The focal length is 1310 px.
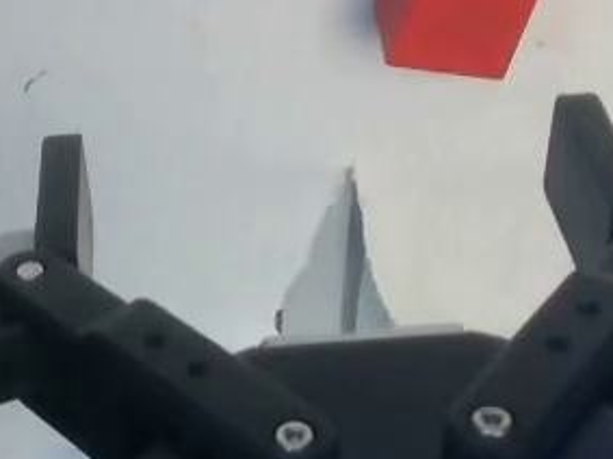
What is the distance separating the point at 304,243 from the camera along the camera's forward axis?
0.67 metres

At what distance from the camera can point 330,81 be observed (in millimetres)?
608

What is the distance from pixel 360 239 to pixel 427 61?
0.14 metres

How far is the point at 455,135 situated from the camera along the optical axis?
0.63 metres

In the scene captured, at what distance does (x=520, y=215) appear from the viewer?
66.8cm

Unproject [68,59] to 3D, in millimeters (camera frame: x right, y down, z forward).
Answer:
(-106, -76, 588)

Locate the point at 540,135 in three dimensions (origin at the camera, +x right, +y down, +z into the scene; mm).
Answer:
(107, -43, 637)

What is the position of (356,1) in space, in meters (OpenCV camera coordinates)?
(0.021, -0.098, 0.583)

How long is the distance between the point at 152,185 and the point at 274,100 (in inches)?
2.92

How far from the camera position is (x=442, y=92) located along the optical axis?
61.8cm

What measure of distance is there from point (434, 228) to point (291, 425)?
1.744 ft

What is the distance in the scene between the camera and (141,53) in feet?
1.94

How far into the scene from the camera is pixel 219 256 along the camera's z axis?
0.67 metres

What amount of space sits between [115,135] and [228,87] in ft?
0.19

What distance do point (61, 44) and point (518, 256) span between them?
0.840 feet

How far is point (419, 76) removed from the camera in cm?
61.1

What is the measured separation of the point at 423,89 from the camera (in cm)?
61.6

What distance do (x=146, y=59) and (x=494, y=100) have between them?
0.16 m
